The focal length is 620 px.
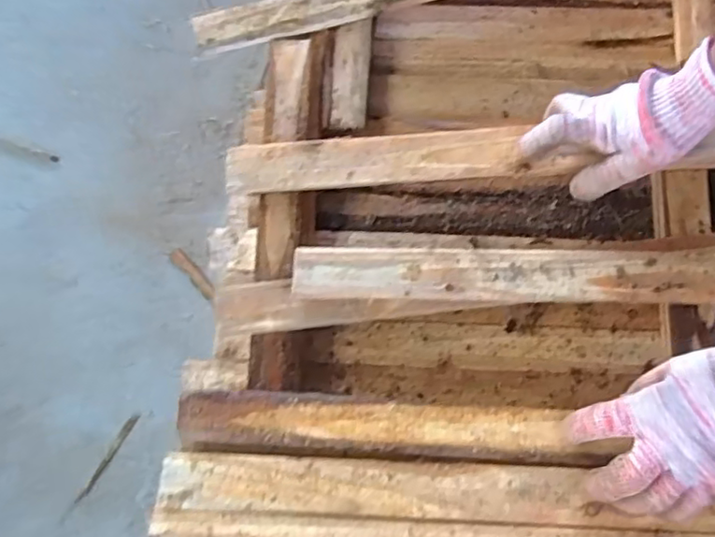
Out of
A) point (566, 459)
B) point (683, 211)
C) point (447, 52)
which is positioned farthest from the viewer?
point (447, 52)

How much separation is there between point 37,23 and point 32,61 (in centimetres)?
13.2

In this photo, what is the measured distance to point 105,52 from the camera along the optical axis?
6.417 feet

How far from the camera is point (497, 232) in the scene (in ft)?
1.882

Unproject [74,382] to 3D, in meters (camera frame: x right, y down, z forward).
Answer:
(-0.689, 0.286, 1.705)

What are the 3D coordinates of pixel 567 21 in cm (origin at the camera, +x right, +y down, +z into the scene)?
(21.6, -25.1, 61.0)

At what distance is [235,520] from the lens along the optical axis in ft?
1.652

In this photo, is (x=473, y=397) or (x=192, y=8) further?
(x=192, y=8)

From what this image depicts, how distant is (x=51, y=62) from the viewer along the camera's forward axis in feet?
6.523

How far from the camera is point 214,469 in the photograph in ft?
1.687

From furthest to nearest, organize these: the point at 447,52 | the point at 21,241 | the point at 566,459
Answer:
the point at 21,241
the point at 447,52
the point at 566,459

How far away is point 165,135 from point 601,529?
5.430ft

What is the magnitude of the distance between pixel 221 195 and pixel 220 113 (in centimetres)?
24.9

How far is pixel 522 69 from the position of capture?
605 mm

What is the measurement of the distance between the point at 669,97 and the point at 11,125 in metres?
1.915

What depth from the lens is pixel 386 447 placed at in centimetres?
49.3

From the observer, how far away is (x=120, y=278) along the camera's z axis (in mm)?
1760

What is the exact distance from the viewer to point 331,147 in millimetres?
559

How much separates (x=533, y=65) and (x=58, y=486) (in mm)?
1538

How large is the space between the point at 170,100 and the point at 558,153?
1.533m

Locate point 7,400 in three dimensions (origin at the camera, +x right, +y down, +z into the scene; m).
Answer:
(-0.842, 0.329, 1.714)

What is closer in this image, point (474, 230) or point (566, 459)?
point (566, 459)

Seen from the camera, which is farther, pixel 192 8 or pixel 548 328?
pixel 192 8
